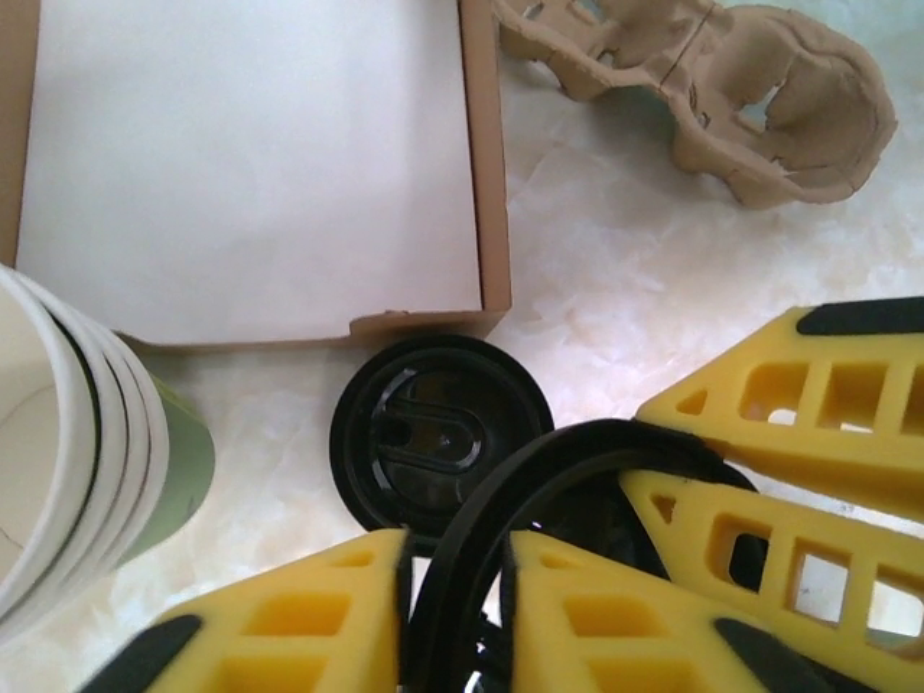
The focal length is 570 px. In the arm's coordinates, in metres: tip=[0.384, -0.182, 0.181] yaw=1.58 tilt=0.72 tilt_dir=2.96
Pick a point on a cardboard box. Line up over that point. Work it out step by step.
Cardboard box: pixel (23, 64)
Where the gripper would land: (457, 558)
Gap right in the image ≈ -0.173 m
Gap up in the image ≈ 0.197 m
Image right, in the arm's axes = (cos(yaw), sin(yaw)) = (cos(1.58), sin(1.58)) = (-0.009, 1.000)
Image up, in the arm's axes = (-sin(yaw), cos(yaw)) = (-1.000, -0.009)
Move = gap right × image right + gap up × image up = -0.173 × (-0.009, 1.000) + 0.197 × (-1.000, -0.009) = (-0.195, -0.175) m
New position = tip + move = (0.384, -0.182) + (-0.195, -0.175) = (0.189, -0.357) m
Length of the move = √((-0.195)² + (-0.175)²) = 0.262 m
Lined up before moving (within 0.02 m)? 0.262 ≥ 0.02, so no
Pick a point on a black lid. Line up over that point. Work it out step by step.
Black lid: pixel (441, 407)
Where the gripper would land: (457, 558)
Gap right in the image ≈ 0.015 m, ignoring height (the point only appears left of the landing spot because of the viewpoint)
Gap up in the image ≈ 0.046 m
Image right, in the arm's axes = (cos(yaw), sin(yaw)) = (cos(1.58), sin(1.58)) = (-0.009, 1.000)
Image up, in the arm's axes = (-sin(yaw), cos(yaw)) = (-1.000, -0.009)
Move = gap right × image right + gap up × image up = 0.015 × (-0.009, 1.000) + 0.046 × (-1.000, -0.009) = (-0.046, 0.015) m
New position = tip + move = (0.384, -0.182) + (-0.046, 0.015) = (0.338, -0.167) m
Length of the move = √((-0.046)² + 0.015²) = 0.048 m
Lined up before moving (within 0.02 m)? 0.048 ≥ 0.02, so no
